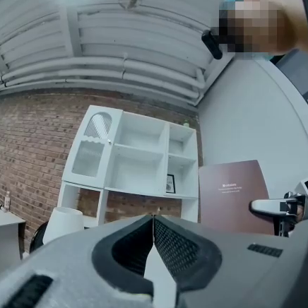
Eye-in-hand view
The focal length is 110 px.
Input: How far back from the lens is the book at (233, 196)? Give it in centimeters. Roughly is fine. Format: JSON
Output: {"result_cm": 19}
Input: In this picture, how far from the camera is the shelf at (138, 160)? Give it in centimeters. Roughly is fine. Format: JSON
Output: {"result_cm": 98}
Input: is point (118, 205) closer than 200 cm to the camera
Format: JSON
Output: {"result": true}
